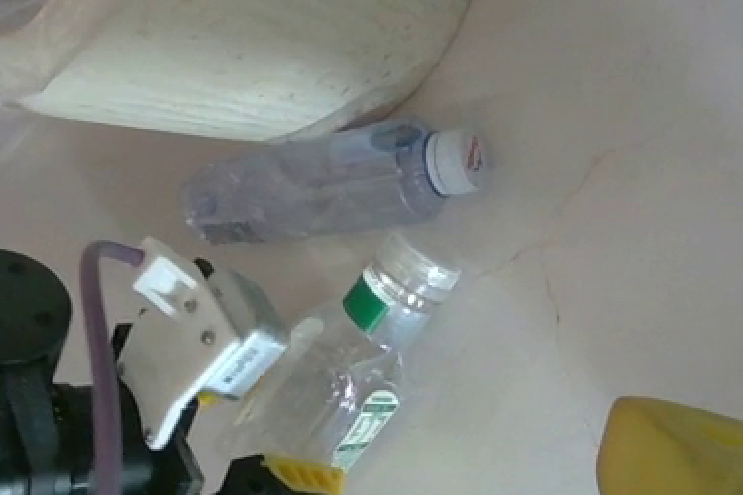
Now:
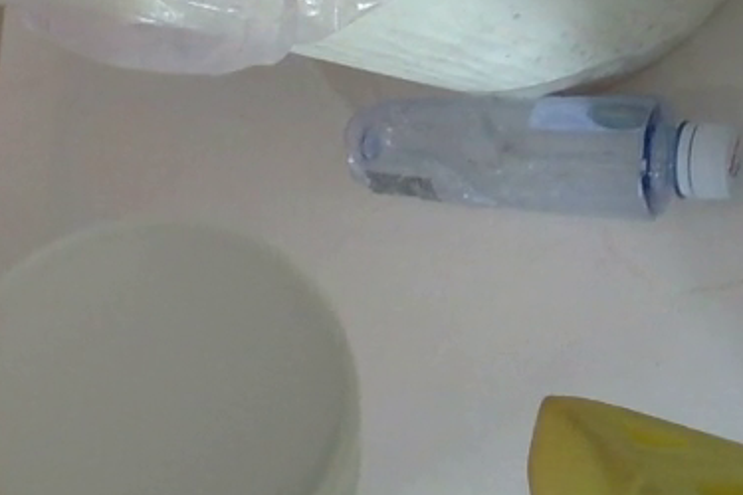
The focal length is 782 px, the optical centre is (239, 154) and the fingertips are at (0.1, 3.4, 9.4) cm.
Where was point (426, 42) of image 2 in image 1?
[173, 90]
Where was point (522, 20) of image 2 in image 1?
[247, 61]
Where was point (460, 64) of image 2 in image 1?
[223, 108]
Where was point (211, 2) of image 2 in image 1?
out of view
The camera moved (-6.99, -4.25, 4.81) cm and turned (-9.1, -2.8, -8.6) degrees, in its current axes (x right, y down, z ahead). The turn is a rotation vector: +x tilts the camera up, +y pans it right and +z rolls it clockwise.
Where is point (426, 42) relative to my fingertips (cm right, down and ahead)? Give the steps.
Match in image 1: (173, 90)
Lens distortion: small
Without the rotation = (173, 90) rotated by (9.1, 2.8, 8.6) degrees = (230, -44)
Shift in x = 230 - 426 = -196 px
Pixels from centre = 230 - 239 = -9 px
Depth = (focal length × move right - pixels from centre × move ahead) / shift = (782 × (-6.99) - (-9) × 4.81) / (-196) = (-5466.18 - (-43.29)) / (-196) = -5422.89 / (-196) = 27.7 cm
Right of the camera = (x - centre x) × depth / focal length = (426 - 239) × 27.7 / 782 = 6.6 cm
Down from the camera = (y - centre y) × depth / focal length = (42 - 154) × 27.7 / 782 = -4.0 cm
From the fingertips = (right, down, depth) - fingertips = (6.6, -4.0, 27.7) - (0.1, 3.4, 9.4) = (6.5, -7.4, 18.3) cm
Between the fingers? no
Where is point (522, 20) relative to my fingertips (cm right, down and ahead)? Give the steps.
Match in image 1: (247, 61)
Lens distortion: small
Without the rotation = (247, 61) rotated by (9.1, 2.8, 8.6) degrees = (310, -63)
Shift in x = 310 - 522 = -212 px
Pixels from centre = 310 - 239 = 71 px
Depth = (focal length × move right - pixels from centre × move ahead) / shift = (782 × (-6.99) - 71 × 4.81) / (-212) = (-5466.18 - 341.51) / (-212) = -5807.69 / (-212) = 27.4 cm
Right of the camera = (x - centre x) × depth / focal length = (522 - 239) × 27.4 / 782 = 9.9 cm
Down from the camera = (y - centre y) × depth / focal length = (20 - 154) × 27.4 / 782 = -4.7 cm
From the fingertips = (right, down, depth) - fingertips = (9.9, -4.7, 27.4) - (0.1, 3.4, 9.4) = (9.8, -8.1, 18.0) cm
Between the fingers? no
